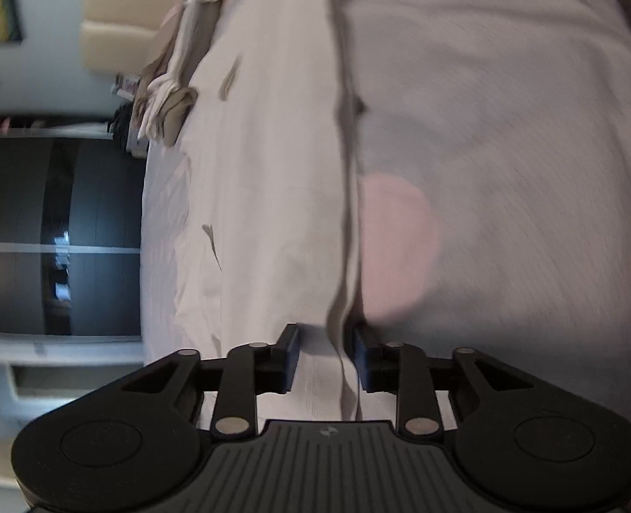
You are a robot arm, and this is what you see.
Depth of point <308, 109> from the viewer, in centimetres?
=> 16.9 centimetres
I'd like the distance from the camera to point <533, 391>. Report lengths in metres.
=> 0.061 metres
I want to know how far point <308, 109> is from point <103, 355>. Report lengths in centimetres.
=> 262.7 centimetres
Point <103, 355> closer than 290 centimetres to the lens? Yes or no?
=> yes
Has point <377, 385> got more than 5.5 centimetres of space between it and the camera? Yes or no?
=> yes
